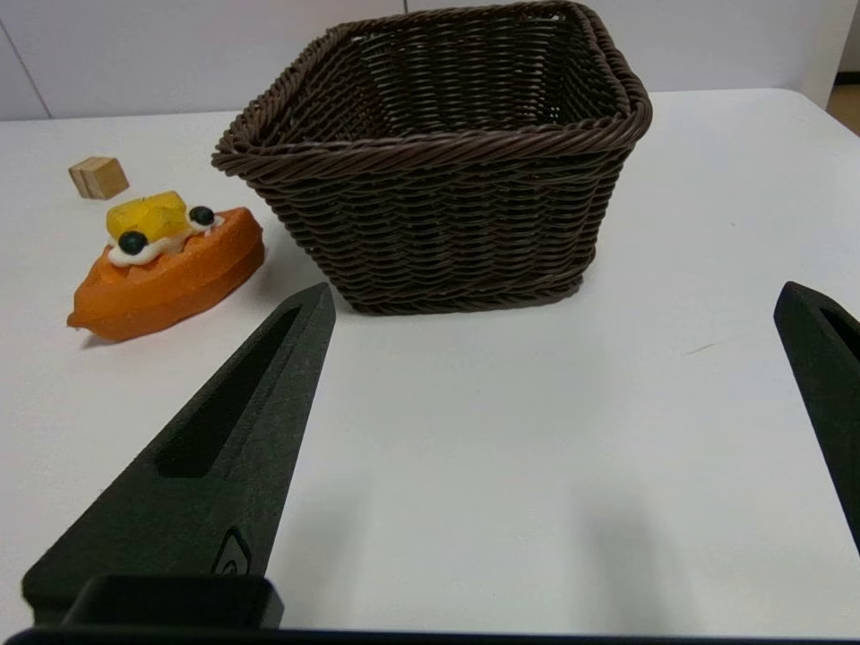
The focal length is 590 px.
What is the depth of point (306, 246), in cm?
28.6
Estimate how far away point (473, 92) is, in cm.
49.4
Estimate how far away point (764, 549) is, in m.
0.206
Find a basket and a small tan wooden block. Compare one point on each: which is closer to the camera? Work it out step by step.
Basket: pixel (432, 144), depth ≈ 23.9 cm
Small tan wooden block: pixel (98, 173), depth ≈ 45.3 cm
Comparison: 23.9 < 45.3
Closer to the camera: basket
